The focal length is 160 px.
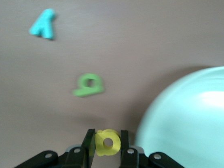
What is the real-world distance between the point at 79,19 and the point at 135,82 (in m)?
0.102

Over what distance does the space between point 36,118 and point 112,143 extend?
10.8 centimetres

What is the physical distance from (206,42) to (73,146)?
18.9cm

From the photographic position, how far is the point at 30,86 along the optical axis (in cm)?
19.8

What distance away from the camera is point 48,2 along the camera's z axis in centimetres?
18.9

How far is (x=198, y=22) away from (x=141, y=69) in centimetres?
9.1

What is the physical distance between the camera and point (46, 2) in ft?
0.620

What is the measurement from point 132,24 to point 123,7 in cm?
2.4

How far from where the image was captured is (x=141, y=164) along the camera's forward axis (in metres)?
0.108

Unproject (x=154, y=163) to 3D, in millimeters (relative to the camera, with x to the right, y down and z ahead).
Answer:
(28, 53, 103)

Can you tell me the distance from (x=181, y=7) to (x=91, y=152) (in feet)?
0.624

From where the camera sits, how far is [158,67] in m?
0.190

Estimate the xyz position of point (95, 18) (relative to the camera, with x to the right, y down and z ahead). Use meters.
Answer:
(-0.020, -0.079, 0.189)

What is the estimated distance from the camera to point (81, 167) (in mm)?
96

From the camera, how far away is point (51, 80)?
0.196 meters

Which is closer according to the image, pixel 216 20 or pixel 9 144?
pixel 216 20

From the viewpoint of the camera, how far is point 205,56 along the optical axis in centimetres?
18.8

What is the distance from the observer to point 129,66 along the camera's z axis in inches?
7.55

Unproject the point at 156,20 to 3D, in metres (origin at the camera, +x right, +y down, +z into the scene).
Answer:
(0.053, -0.077, 0.186)
